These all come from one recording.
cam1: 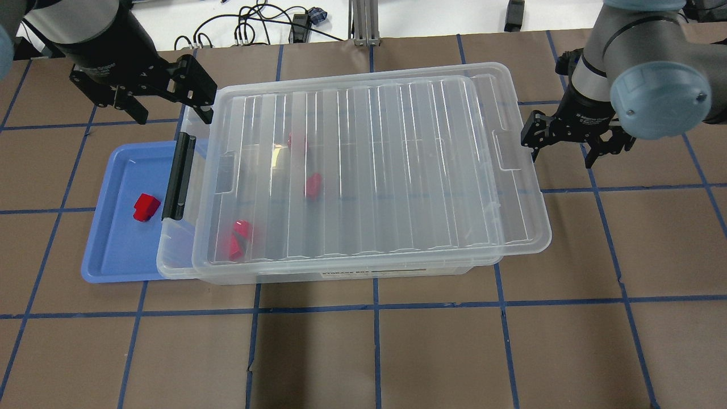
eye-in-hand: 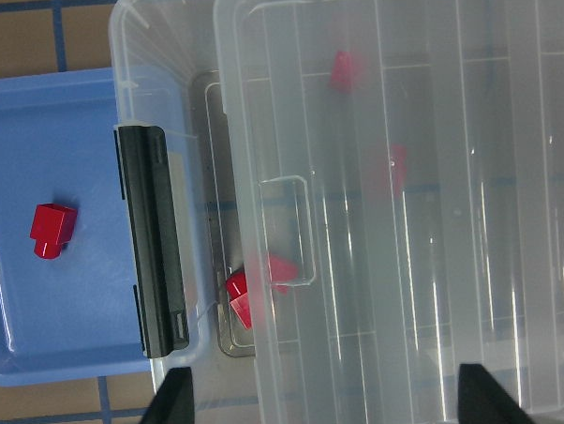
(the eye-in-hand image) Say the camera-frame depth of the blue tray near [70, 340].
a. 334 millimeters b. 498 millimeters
b. 498 millimeters
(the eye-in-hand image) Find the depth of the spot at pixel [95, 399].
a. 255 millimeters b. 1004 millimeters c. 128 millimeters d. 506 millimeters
d. 506 millimeters
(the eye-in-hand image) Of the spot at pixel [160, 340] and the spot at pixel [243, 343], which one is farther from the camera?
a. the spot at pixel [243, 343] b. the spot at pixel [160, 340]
a. the spot at pixel [243, 343]
